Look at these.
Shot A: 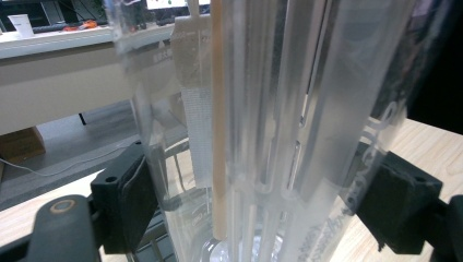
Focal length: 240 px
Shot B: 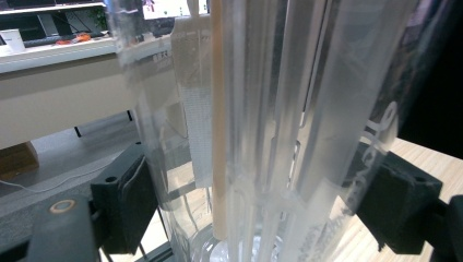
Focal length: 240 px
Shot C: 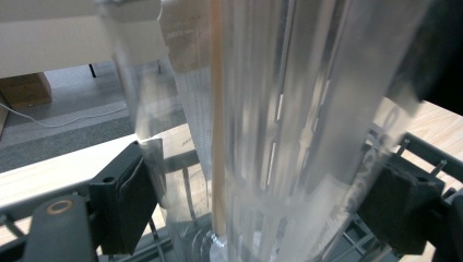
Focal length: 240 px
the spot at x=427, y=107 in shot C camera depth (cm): 36.1
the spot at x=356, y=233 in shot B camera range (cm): 28.9
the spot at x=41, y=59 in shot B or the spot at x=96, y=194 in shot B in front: spot at x=96, y=194 in shot B
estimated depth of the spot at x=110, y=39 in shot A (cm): 125.3
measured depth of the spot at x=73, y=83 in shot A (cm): 126.0
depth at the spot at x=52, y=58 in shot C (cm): 114.9
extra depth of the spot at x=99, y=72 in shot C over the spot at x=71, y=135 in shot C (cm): 59.4
